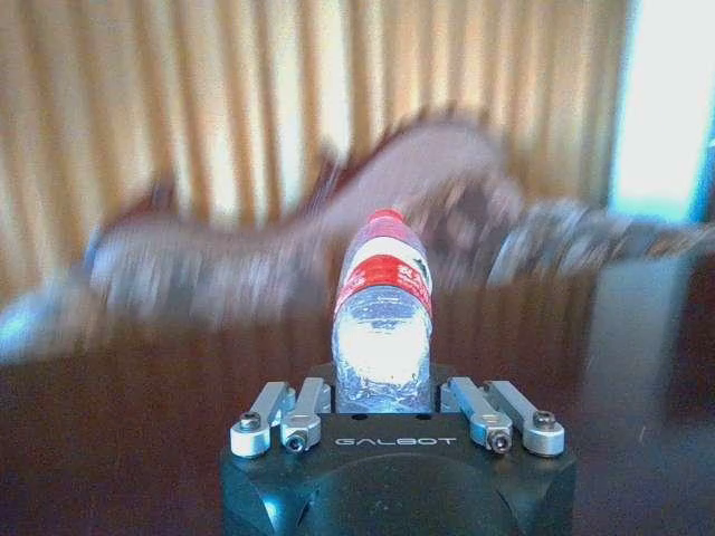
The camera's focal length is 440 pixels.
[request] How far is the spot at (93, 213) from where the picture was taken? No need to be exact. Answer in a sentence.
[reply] The spot at (93, 213) has a depth from the camera of 6 feet.
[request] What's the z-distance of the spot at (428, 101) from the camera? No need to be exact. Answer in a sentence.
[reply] The spot at (428, 101) appears at a camera distance of 8 feet.
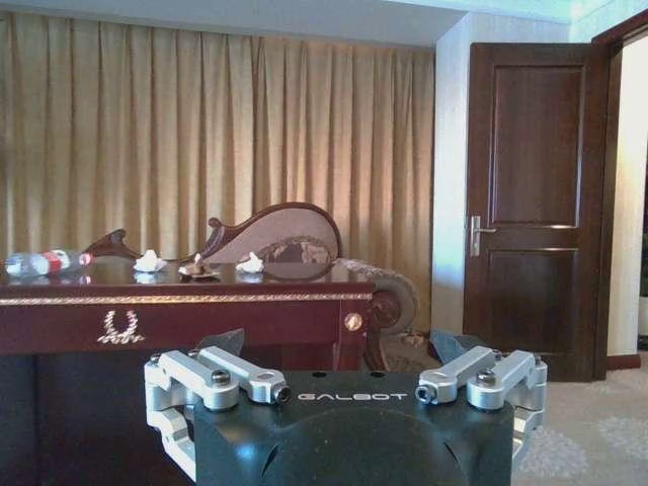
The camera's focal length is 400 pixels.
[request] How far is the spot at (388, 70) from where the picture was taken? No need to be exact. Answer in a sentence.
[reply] The spot at (388, 70) has a depth from the camera of 11 feet.
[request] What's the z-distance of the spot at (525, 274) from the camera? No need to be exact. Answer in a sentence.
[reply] The spot at (525, 274) appears at a camera distance of 8 feet.
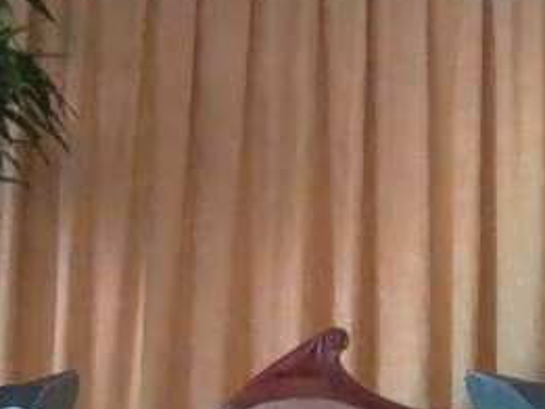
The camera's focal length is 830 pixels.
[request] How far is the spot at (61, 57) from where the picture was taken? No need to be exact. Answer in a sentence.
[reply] The spot at (61, 57) has a depth from the camera of 8 feet.
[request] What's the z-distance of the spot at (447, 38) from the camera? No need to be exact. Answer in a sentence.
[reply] The spot at (447, 38) appears at a camera distance of 8 feet.
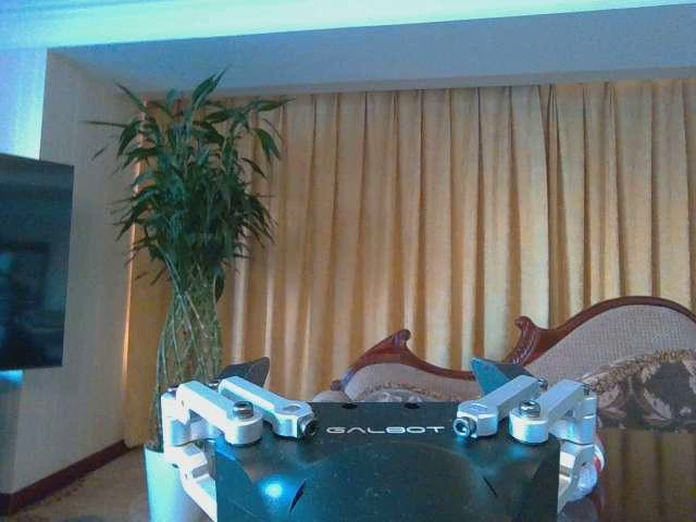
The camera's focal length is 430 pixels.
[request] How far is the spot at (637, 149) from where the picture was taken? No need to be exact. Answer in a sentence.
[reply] The spot at (637, 149) has a depth from the camera of 8 feet.
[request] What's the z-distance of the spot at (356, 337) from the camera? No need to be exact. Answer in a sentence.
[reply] The spot at (356, 337) appears at a camera distance of 9 feet.
